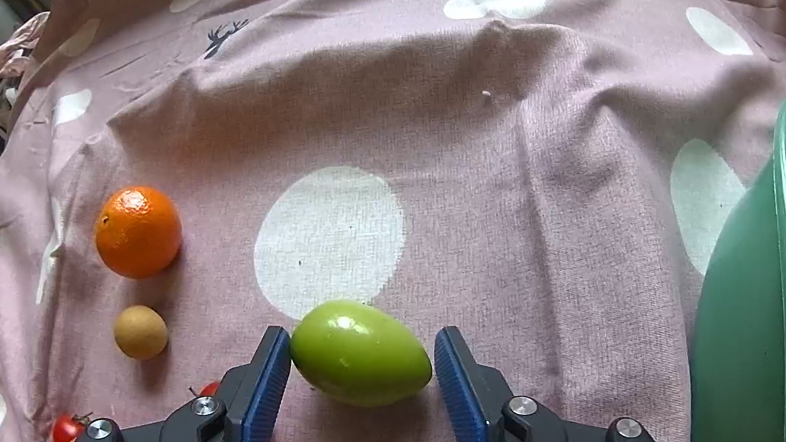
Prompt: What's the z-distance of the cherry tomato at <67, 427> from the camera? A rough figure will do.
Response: It's 13 cm away.

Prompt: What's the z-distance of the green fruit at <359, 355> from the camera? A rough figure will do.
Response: It's 11 cm away.

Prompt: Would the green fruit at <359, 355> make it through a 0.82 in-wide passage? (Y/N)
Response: N

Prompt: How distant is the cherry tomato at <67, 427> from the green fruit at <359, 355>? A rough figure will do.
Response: approx 16 cm

